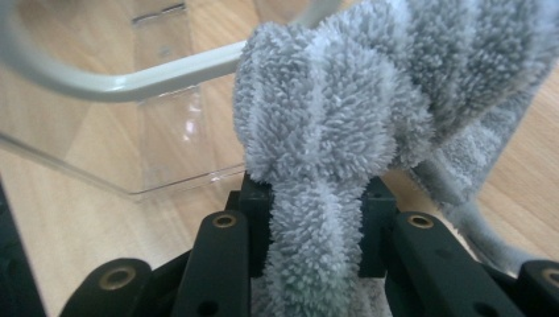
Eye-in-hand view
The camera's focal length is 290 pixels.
the cloth @ (343, 111) distance to camera	7.5 cm
estimated 3D distance, the cloth @ (343, 111) to the spot at pixel (234, 176)	11.1 cm
the spot at pixel (139, 204) camera depth	17.6 cm
